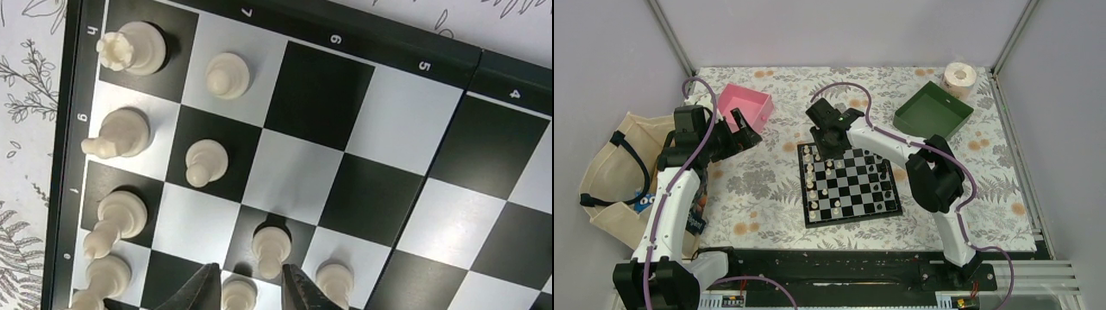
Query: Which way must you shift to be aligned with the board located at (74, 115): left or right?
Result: left
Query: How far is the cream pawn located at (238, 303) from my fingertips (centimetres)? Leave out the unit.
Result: 4
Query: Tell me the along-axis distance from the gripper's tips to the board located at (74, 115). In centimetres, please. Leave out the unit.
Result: 6
